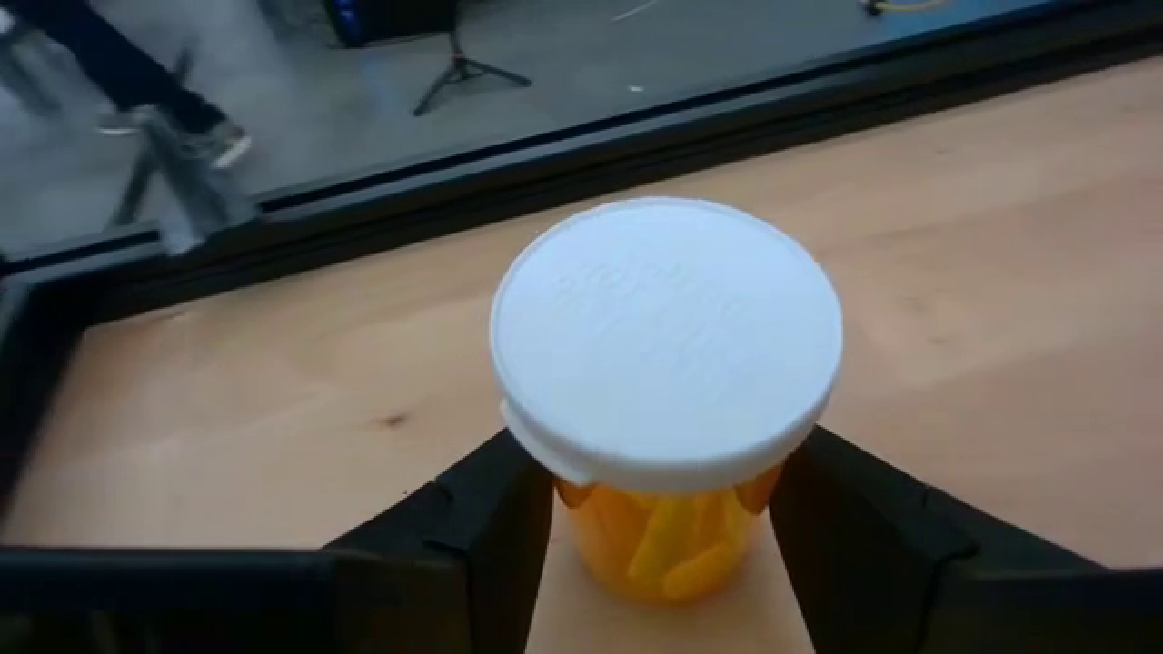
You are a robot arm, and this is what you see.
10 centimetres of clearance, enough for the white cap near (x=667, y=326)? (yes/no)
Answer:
yes
